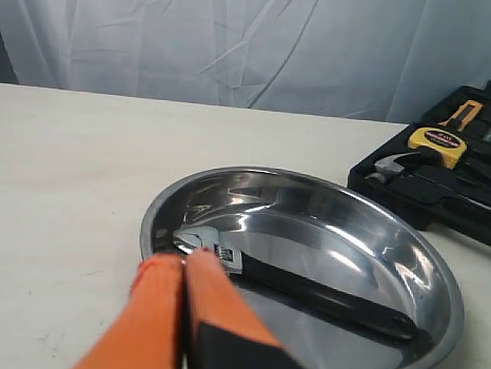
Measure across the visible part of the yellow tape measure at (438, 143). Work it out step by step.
True span ~ 5.8 cm
Edges: (415, 131), (460, 156)
Span in the image = sqrt((460 - 415)**2 + (156 - 131)**2) = 51 px
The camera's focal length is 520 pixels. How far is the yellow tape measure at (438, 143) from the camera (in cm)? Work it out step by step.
Distance = focal length * true span / span in the image = 520 * 5.8 / 51 = 59.1 cm
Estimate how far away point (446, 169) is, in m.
0.577
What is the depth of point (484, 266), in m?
0.467
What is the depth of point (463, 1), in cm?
76.4
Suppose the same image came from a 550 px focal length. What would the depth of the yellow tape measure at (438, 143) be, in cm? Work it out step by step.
Distance = focal length * true span / span in the image = 550 * 5.8 / 51 = 62.5 cm
